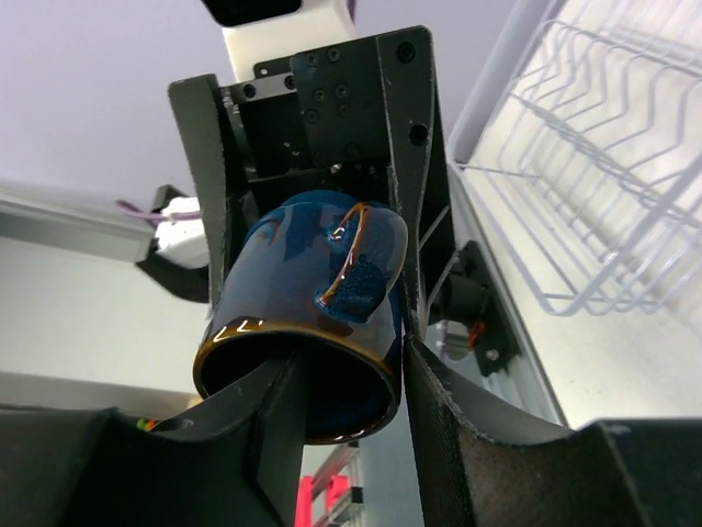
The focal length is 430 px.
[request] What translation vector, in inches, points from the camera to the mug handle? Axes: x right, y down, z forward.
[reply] (0.1, 0.0, 4.6)
